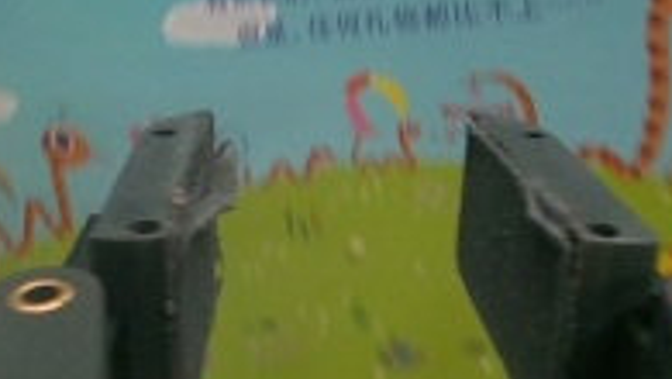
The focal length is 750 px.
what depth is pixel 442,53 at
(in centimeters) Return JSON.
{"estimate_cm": 15.1}
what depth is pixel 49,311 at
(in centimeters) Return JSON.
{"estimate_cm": 6.4}
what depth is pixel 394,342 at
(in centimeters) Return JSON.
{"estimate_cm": 19.0}
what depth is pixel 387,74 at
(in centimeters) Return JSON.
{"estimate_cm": 15.5}
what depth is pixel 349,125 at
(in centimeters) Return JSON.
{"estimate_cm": 16.2}
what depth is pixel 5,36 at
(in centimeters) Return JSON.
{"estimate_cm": 15.7}
